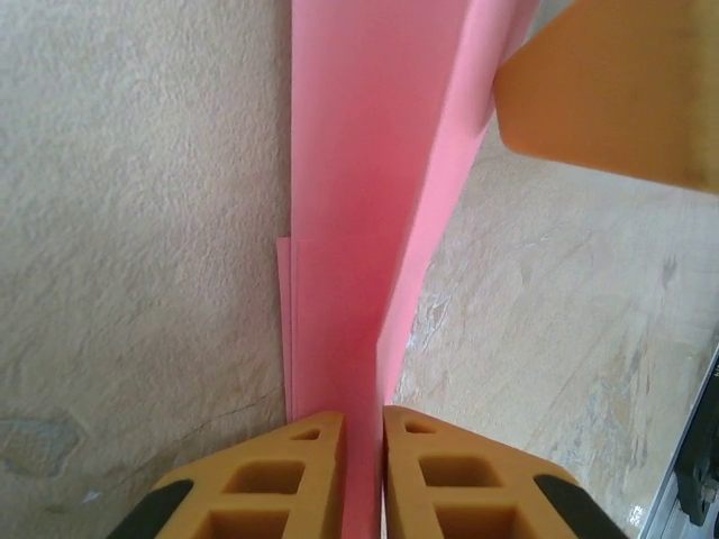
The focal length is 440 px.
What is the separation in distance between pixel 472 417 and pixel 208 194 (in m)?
0.098

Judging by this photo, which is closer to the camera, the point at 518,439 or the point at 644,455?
the point at 518,439

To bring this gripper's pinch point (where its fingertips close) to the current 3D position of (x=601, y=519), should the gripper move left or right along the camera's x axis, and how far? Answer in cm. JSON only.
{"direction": "right", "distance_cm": 3.0}

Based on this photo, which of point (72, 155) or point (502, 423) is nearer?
point (72, 155)

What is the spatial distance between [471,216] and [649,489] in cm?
23.9

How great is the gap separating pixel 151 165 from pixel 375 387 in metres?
0.060

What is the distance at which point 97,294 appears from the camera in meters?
0.064

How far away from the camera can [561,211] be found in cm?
15.0

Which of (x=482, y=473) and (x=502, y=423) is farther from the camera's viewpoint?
(x=502, y=423)

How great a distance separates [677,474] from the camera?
283 millimetres

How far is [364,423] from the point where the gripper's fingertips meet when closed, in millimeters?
4

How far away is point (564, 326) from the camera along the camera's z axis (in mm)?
160

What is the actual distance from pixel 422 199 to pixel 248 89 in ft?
0.139

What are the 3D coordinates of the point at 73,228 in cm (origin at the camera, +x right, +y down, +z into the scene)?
(-4.0, -0.5, 6.1)

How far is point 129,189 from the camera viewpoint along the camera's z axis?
0.215 ft

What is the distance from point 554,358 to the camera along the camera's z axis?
0.158m

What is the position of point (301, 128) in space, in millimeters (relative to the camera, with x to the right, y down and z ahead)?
(-10, -25, 80)

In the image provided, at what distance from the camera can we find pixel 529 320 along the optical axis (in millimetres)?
144

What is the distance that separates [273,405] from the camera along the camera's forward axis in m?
0.085

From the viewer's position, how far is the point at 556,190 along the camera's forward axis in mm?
147

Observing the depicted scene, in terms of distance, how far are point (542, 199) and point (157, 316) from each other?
0.395 ft

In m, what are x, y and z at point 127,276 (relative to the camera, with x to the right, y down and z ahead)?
(-0.035, 0.002, 0.066)

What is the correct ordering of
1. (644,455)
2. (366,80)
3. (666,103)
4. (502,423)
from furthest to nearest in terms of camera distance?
(644,455) → (502,423) → (366,80) → (666,103)

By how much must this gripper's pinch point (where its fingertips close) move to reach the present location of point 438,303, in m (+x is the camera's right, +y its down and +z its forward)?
(0.021, -0.025, 0.020)

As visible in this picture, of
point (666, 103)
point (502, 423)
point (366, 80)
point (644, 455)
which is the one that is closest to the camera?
point (666, 103)

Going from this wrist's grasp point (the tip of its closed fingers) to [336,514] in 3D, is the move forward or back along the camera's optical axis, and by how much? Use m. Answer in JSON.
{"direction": "back", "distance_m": 0.022}

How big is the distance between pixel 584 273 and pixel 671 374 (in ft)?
0.474
